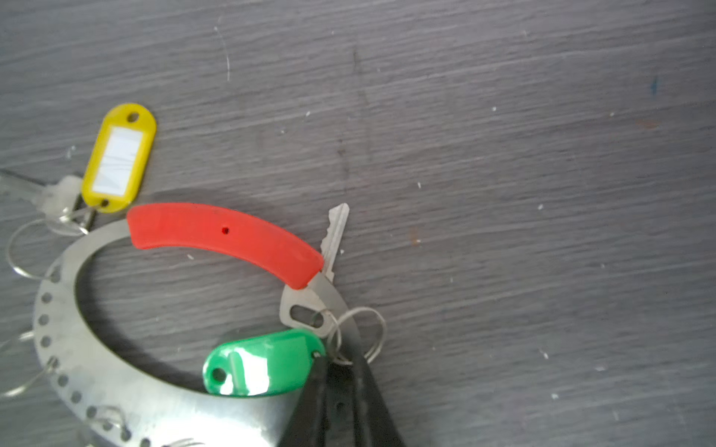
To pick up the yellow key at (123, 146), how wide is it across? It measures about 2.3 cm.
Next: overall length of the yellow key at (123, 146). 4.9 cm or so.
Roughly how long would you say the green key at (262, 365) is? Roughly 4.8 cm.
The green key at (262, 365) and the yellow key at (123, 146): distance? I'd say 10.8 cm.
